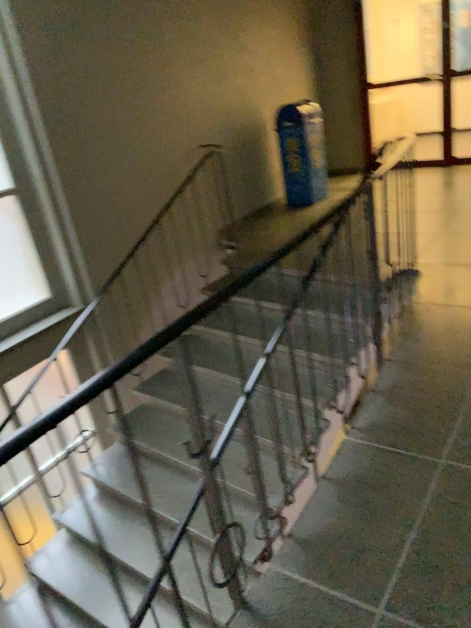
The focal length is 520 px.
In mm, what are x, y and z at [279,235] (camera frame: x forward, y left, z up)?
(4859, -424, 670)

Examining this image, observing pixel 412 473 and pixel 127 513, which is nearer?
pixel 412 473

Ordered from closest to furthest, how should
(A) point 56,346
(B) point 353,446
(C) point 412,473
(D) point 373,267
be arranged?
(C) point 412,473
(B) point 353,446
(D) point 373,267
(A) point 56,346

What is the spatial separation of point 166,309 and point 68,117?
5.47 feet

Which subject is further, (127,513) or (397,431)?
(127,513)

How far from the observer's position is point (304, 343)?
3.62 metres

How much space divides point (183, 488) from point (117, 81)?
3.14 meters

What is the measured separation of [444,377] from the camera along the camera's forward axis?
7.97ft

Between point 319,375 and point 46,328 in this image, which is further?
point 46,328

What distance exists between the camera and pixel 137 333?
430 centimetres

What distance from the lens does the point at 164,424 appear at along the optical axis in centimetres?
388

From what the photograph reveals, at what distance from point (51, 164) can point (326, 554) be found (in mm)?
3221

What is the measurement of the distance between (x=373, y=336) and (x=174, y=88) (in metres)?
3.23

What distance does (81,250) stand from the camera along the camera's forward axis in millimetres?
4047

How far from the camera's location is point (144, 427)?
3967mm

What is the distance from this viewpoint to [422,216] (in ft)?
15.3

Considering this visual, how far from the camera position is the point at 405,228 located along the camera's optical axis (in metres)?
4.49

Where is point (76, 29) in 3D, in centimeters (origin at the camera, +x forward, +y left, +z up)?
(379, 115, 202)

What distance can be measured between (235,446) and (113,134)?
2.69m

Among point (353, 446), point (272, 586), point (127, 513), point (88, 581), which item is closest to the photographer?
point (272, 586)

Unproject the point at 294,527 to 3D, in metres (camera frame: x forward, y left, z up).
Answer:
(1.77, -0.20, -0.75)

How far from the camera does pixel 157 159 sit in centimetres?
462

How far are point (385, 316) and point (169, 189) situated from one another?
2593 millimetres
